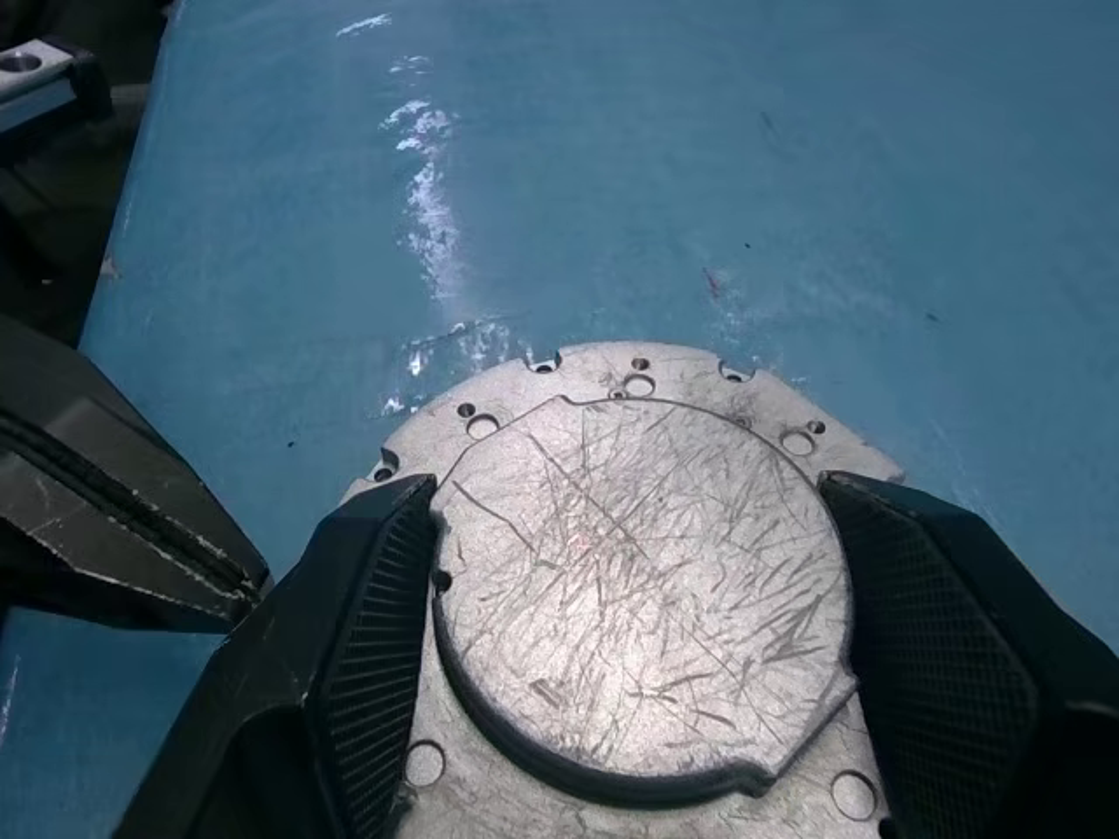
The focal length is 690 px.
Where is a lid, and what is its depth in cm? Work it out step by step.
Pixel: (639, 584)
Opposite edges: (439, 598), (848, 598)
Apparent size = 848 - 439 = 409 px
True size: about 5.1 cm
Distance from the camera = focal length * true size / apparent size = 690 * 5.1 / 409 = 8.6 cm
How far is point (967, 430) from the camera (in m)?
0.165
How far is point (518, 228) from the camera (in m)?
0.207
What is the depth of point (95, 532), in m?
0.086
